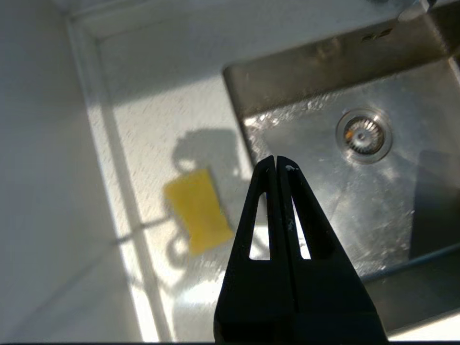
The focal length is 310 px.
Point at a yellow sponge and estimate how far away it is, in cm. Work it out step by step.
Position in the image: (189, 192)
Edges: (183, 176), (214, 246)
Size in pixels = sqrt((214 - 183)**2 + (246 - 176)**2) = 77 px
True size ~ 9.6 cm
Depth = focal length * true size / size in pixels = 310 * 9.6 / 77 = 38.6 cm
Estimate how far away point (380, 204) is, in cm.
61.8
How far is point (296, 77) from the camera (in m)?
0.529
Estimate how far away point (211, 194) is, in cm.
38.8
